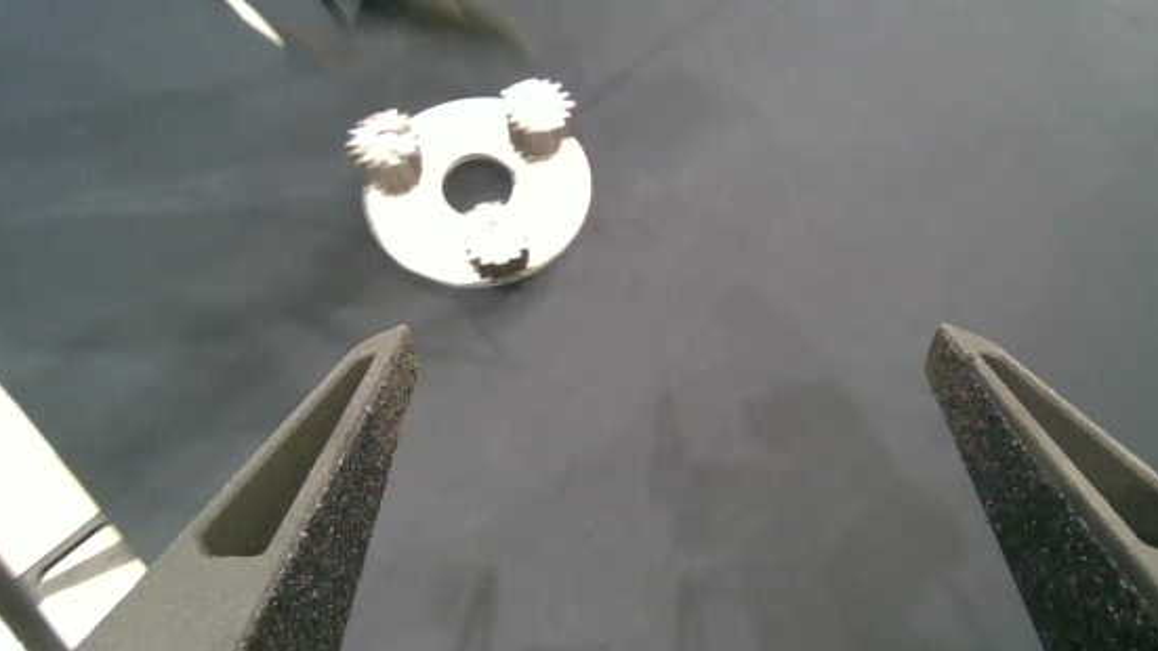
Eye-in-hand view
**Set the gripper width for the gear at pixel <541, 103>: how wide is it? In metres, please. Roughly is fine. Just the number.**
0.04

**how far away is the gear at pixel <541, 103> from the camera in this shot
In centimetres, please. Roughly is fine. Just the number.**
42

